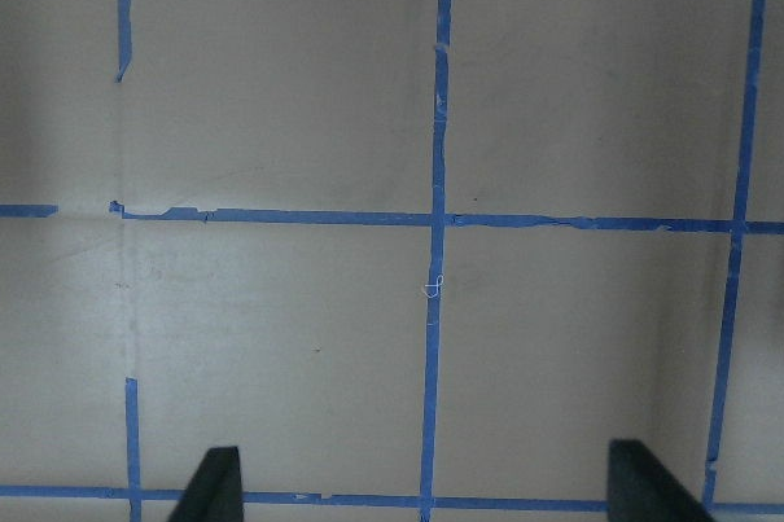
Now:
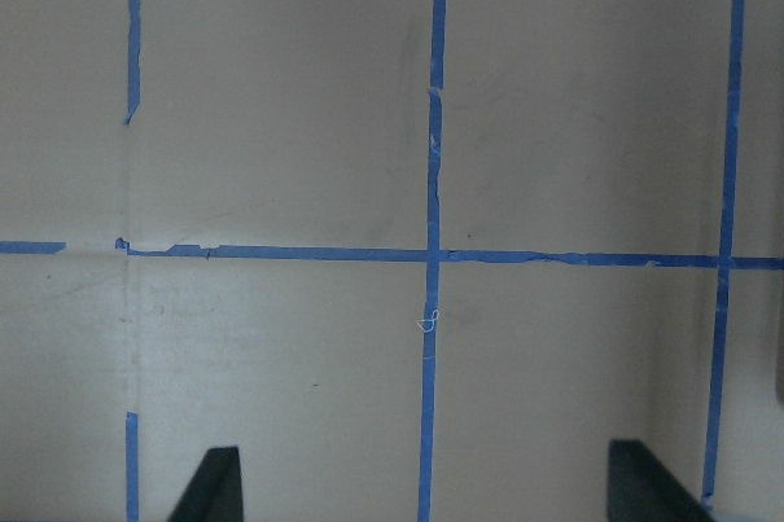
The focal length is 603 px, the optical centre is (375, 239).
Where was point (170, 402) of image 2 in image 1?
[170, 367]
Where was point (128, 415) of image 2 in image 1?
[128, 380]
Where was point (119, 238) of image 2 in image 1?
[114, 201]
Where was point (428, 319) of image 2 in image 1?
[432, 284]
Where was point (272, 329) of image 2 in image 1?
[273, 295]
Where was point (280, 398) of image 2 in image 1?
[281, 364]
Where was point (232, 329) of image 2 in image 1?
[232, 294]
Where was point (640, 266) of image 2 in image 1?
[651, 230]
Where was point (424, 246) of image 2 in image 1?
[428, 210]
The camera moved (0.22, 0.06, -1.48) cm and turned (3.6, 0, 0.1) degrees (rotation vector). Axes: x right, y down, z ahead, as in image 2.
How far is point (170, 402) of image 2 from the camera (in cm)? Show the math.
In image 1: (170, 367)
Lens distortion: small
Corrected for the turn = (170, 367) rotated by (-3.6, 0, -0.1) degrees = (167, 408)
Shift in y = 408 - 402 = 6 px, too small to triangulate
Depth by eye ≈ 50.0 cm
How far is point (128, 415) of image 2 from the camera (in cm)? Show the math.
In image 1: (128, 380)
Lens distortion: small
Corrected for the turn = (128, 380) rotated by (-3.6, 0, -0.1) degrees = (124, 421)
Shift in y = 421 - 415 = 6 px, too small to triangulate
Depth by eye ≈ 50.1 cm
